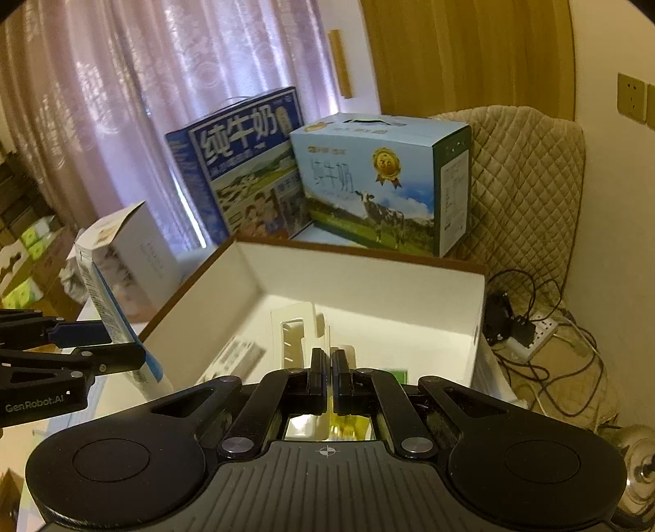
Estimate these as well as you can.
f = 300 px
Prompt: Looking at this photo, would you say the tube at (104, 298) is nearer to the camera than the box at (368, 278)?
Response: yes

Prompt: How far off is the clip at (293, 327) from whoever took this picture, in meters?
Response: 0.176 meters

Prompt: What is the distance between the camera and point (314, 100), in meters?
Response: 1.140 meters

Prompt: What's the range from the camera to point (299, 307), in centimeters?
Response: 17.8 centimeters

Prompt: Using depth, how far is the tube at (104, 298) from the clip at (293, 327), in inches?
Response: 4.8 inches

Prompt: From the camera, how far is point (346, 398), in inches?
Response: 3.6 inches

